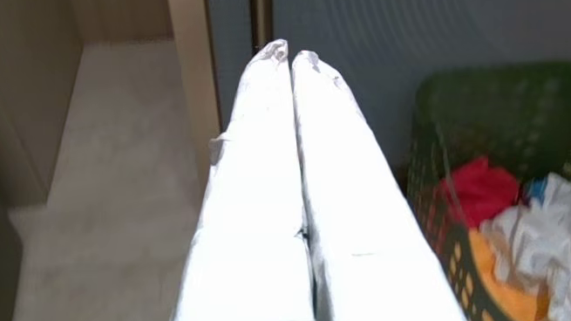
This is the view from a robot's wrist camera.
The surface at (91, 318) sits 90.8 cm from the camera.
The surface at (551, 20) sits 71.1 cm from the camera.
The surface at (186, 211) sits 103.3 cm from the camera.
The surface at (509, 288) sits 78.5 cm from the camera.
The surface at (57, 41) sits 110.6 cm from the camera.
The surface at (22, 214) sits 102.9 cm from the camera.
